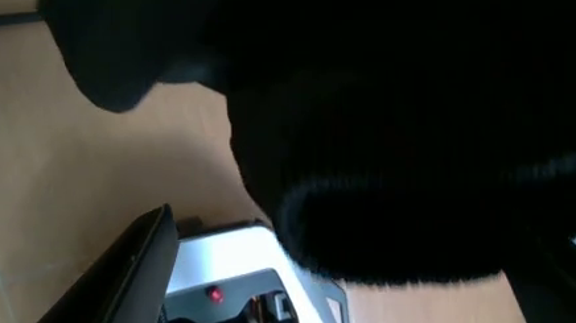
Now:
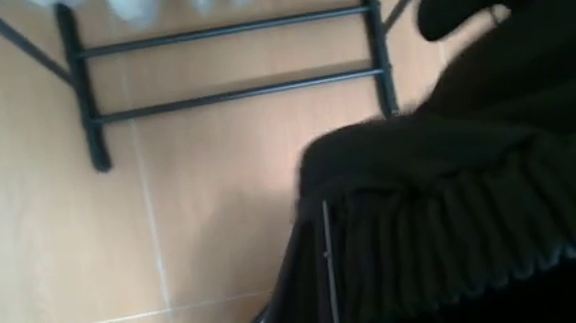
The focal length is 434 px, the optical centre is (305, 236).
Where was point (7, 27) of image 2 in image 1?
out of view
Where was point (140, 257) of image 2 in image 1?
out of view
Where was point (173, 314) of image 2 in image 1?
[6, 285]
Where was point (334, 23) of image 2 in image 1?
out of view
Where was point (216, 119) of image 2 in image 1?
[34, 45]
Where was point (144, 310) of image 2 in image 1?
out of view
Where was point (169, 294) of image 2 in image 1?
out of view
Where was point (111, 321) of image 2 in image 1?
out of view
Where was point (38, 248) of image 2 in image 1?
out of view
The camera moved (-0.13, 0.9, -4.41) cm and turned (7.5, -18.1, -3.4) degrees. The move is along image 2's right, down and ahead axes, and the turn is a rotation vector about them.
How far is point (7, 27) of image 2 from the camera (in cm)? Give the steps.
Match in image 1: out of view, so can't triangulate
Depth by eye ≈ 71.8 cm
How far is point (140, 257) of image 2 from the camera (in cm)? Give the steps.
Match in image 1: out of view, so can't triangulate
Depth by eye ≈ 111.3 cm
